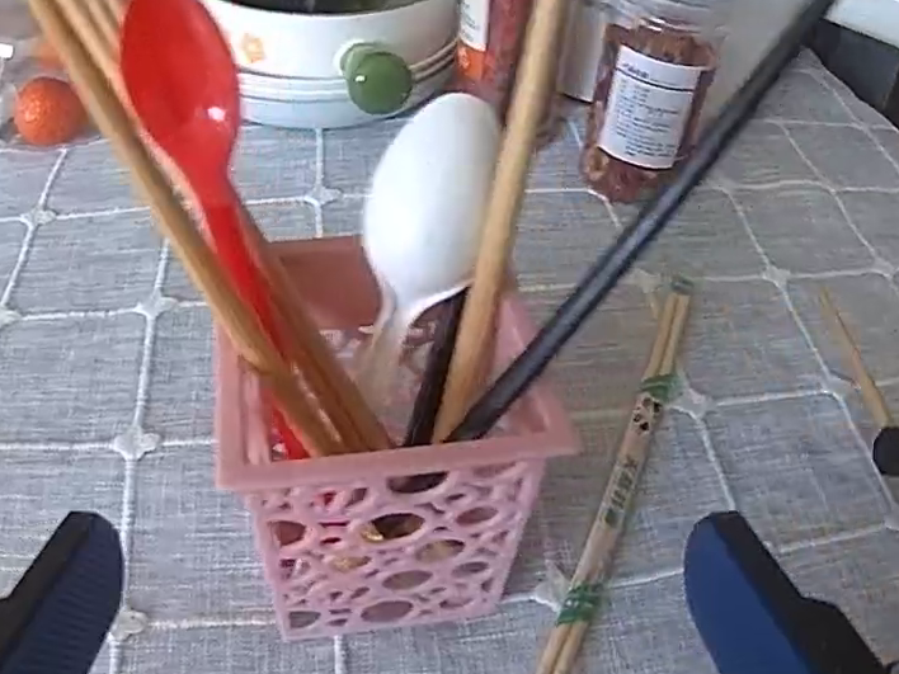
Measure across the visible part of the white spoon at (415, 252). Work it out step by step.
True span ≈ 8.4 cm
Opposite edges: (384, 404), (449, 92)
Span in pixels = √((449 - 384)² + (404 - 92)²) = 319 px
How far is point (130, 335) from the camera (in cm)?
31.1
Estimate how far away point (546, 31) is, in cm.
16.4
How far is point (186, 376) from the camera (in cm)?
29.7
